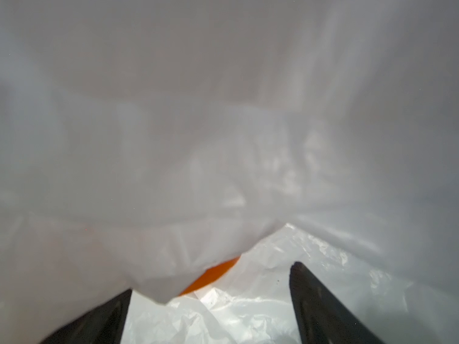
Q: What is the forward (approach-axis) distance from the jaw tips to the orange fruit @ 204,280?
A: Roughly 0.042 meters.
